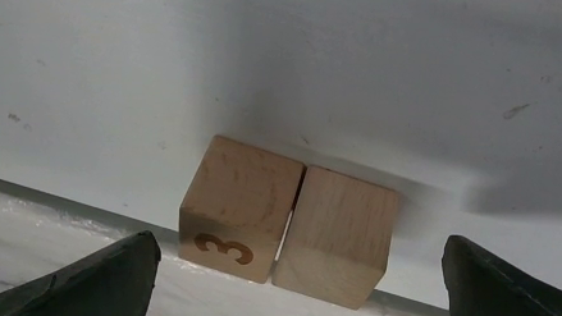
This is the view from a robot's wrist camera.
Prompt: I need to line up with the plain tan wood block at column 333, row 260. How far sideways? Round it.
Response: 1 cm to the right, more or less.

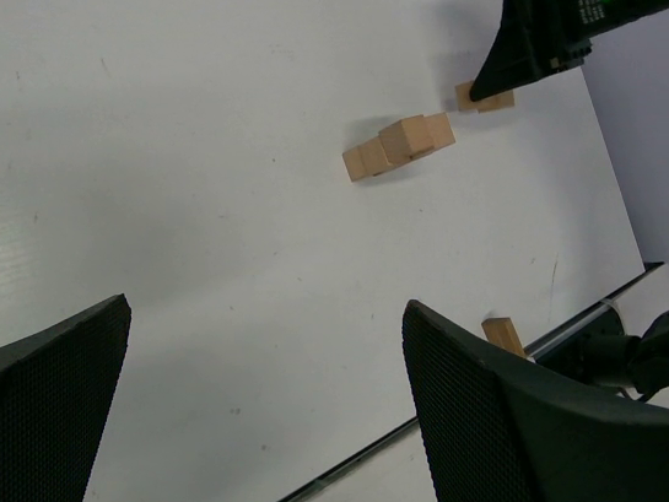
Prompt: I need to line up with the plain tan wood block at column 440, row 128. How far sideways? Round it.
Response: 14 cm to the right, more or less.

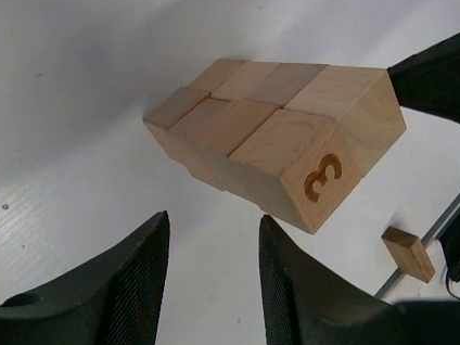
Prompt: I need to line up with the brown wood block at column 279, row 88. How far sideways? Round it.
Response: 3 cm to the right, more or less.

